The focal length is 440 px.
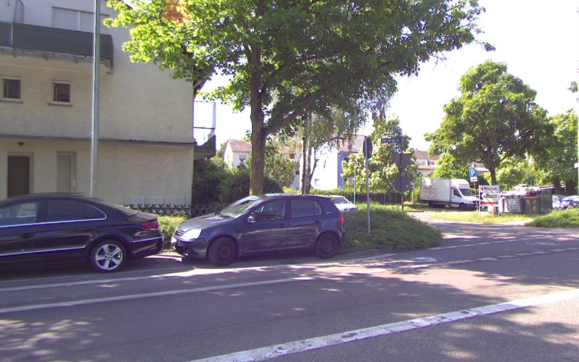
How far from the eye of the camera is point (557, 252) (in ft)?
32.5

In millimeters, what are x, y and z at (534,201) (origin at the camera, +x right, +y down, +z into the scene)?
(17412, 1376, 29885)

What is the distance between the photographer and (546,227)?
17.5 meters

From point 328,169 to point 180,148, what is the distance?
43.7 metres

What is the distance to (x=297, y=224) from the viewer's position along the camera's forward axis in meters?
10.2

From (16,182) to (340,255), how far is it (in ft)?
42.5

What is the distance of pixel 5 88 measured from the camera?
59.2 feet

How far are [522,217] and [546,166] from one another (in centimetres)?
4231

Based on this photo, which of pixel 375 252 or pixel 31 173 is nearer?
pixel 375 252

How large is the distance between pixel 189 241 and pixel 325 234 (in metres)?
3.22

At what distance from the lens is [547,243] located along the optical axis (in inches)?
460

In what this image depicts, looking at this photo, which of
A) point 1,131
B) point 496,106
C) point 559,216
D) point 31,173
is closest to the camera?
point 1,131

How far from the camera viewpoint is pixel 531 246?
11.3 meters

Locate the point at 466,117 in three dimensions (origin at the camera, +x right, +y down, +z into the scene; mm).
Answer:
(11668, -4011, 28055)

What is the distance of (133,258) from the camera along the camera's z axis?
31.4ft

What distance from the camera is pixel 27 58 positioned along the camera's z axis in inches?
643

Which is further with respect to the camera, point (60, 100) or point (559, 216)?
point (559, 216)

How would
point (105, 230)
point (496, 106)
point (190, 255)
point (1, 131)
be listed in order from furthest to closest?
point (496, 106), point (1, 131), point (190, 255), point (105, 230)

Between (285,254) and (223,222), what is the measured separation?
172cm

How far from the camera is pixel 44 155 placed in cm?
1695

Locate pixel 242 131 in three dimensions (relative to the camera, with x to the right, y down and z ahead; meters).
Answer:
(-1.51, -1.56, 14.50)

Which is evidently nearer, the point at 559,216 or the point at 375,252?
the point at 375,252

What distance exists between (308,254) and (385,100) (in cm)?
1391
